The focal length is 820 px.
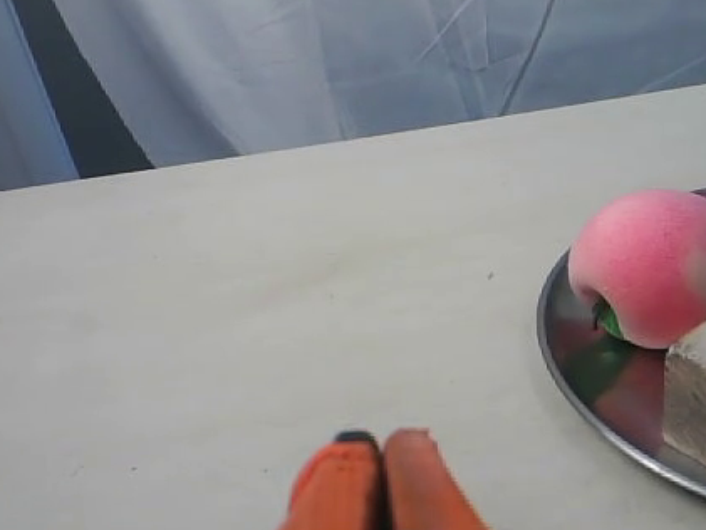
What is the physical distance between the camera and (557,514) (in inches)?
13.15

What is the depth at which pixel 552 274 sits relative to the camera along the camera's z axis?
448mm

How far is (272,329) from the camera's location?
0.479m

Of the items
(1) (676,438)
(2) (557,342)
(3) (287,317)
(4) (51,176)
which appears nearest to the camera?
(1) (676,438)

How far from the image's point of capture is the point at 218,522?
1.184 feet

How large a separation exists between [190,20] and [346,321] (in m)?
0.456

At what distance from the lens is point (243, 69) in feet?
2.730

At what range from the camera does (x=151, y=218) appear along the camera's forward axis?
2.069 ft

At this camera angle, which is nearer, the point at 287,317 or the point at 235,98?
the point at 287,317

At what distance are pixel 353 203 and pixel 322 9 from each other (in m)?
0.279

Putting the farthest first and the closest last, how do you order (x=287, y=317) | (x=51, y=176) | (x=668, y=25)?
(x=51, y=176) → (x=668, y=25) → (x=287, y=317)

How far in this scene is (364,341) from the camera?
454mm

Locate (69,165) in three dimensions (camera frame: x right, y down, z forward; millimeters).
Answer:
(-360, -127, 1067)

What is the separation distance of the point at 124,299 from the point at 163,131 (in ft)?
1.258

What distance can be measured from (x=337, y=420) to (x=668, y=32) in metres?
0.582

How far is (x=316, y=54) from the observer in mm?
815

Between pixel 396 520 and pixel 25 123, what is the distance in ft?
3.451

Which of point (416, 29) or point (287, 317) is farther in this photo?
point (416, 29)

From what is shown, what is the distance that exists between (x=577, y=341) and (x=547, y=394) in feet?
0.110

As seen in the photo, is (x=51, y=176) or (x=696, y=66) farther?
(x=51, y=176)

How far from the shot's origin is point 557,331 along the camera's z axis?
411mm

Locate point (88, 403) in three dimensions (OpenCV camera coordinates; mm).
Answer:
(-142, 74, 449)

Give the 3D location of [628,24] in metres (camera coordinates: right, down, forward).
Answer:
(0.264, -0.231, 0.791)
